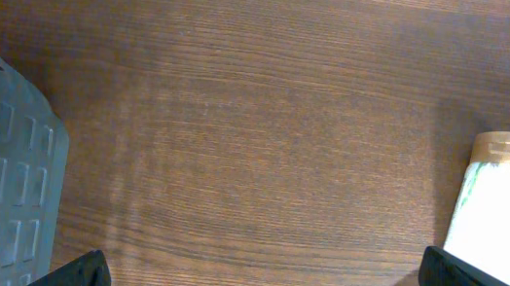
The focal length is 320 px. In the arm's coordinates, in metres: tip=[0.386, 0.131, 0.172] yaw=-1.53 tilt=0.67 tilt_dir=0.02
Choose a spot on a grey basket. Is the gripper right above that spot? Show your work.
Grey basket: pixel (11, 139)
Spot straight below the gripper: (261, 237)
Error right in the image ≈ -0.162 m
Error up in the image ≈ 0.063 m
Image right, in the arm's axes = (cos(yaw), sin(yaw)) = (cos(-1.53), sin(-1.53)) = (0.041, -0.999)
Image up, in the arm's axes = (-sin(yaw), cos(yaw)) = (0.999, 0.041)
Move = error right · image right + error up · image up = -0.162 · (0.041, -0.999) + 0.063 · (0.999, 0.041) = (0.056, 0.164) m
Target = tip + move = (0.386, 0.131) + (0.056, 0.164) = (0.442, 0.295) m
Distance to move = √(0.056² + 0.164²) = 0.173 m
Lined up (within 0.02 m)? 0.173 ≥ 0.02, so no
